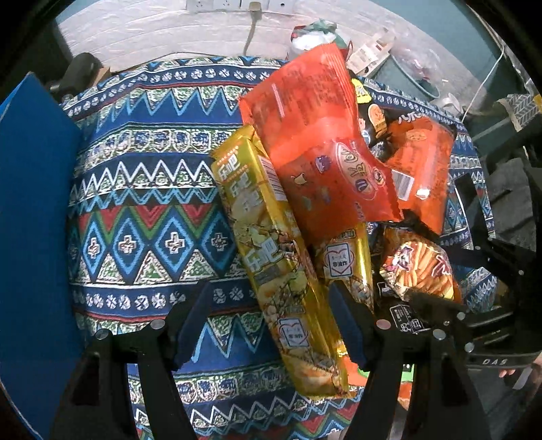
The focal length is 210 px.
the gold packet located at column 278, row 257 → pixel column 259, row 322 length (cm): 6.3
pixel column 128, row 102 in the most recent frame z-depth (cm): 13.6
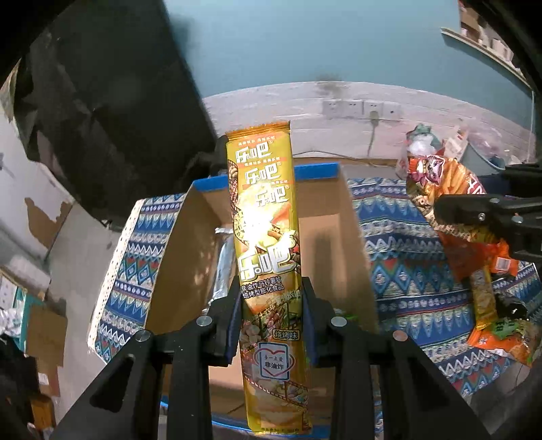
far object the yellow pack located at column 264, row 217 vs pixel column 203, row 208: pixel column 203, row 208
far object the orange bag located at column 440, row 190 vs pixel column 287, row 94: pixel column 287, row 94
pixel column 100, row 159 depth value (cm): 42.2
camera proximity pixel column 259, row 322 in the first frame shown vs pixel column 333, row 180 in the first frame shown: pixel column 333, row 180 in the first frame shown
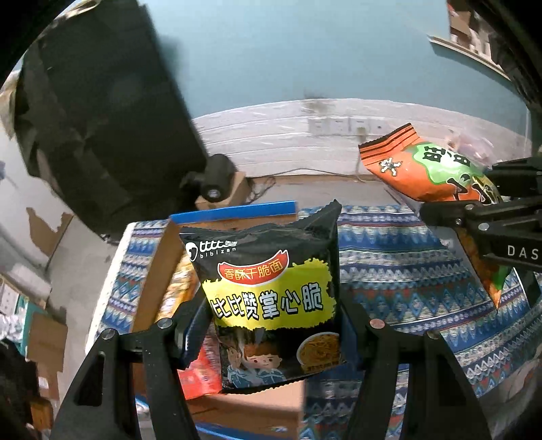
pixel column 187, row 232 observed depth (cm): 11.1
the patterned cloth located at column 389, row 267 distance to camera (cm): 30.3
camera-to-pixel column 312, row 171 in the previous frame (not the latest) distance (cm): 26.9
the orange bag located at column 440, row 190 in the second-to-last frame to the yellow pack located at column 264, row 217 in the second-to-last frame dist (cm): 11.8
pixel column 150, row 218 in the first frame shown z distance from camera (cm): 13.4
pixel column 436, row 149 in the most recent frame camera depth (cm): 11.1
